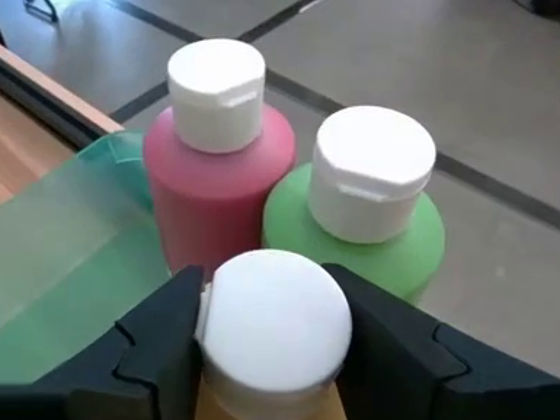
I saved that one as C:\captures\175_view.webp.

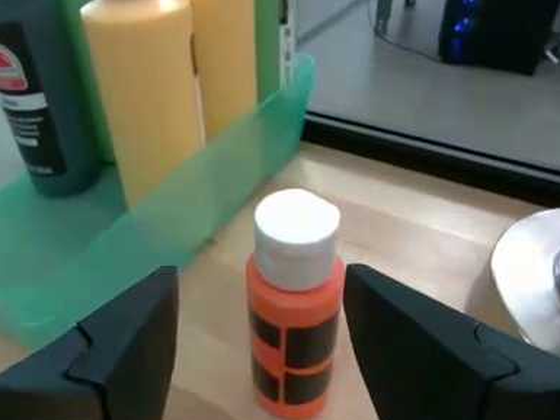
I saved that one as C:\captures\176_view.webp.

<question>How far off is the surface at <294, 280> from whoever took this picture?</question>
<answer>roughly 15.0 cm</answer>
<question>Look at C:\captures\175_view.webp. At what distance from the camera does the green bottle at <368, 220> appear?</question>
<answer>roughly 11.1 cm</answer>
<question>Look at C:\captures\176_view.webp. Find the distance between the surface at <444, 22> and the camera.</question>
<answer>roughly 246.8 cm</answer>
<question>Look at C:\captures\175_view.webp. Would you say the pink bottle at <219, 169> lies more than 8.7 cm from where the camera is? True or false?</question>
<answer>true</answer>
